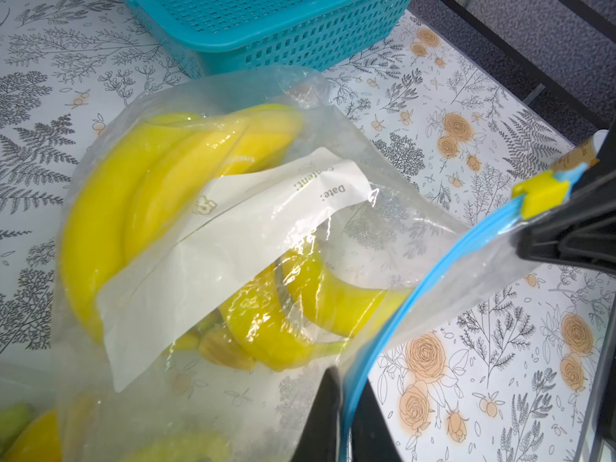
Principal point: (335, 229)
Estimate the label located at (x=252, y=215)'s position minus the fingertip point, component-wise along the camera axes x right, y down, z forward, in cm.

(-4.3, -5.7, 3.4)

